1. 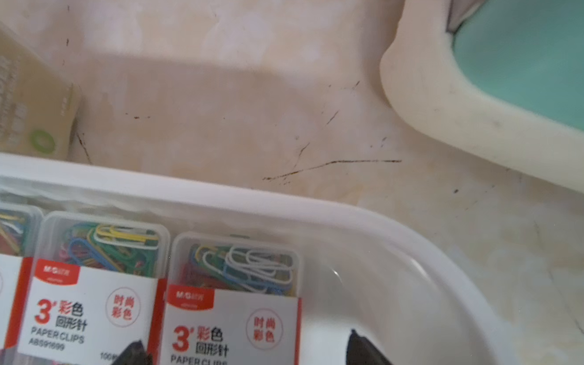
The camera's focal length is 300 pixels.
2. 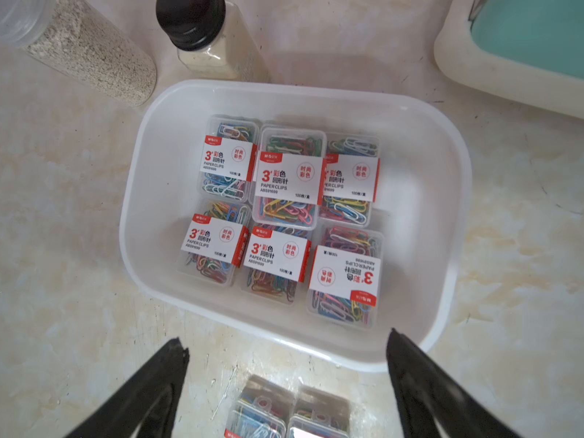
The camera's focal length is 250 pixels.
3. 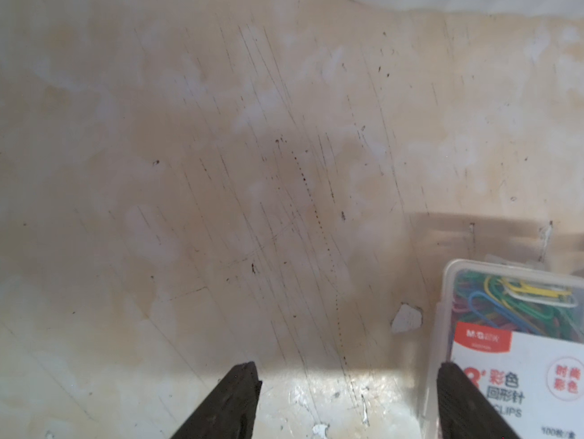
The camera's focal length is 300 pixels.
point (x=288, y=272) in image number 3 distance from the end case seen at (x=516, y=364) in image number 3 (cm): 8
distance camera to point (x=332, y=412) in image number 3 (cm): 12
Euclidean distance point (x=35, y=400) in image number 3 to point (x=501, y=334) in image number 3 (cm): 18
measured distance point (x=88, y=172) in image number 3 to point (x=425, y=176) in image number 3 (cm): 13
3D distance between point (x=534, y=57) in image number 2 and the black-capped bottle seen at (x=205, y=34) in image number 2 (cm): 22
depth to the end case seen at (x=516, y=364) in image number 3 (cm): 9
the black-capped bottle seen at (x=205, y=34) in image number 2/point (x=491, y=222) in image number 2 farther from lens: point (x=491, y=222) in image number 2
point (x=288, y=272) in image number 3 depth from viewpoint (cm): 12
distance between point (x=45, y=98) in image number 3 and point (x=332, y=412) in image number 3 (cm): 16
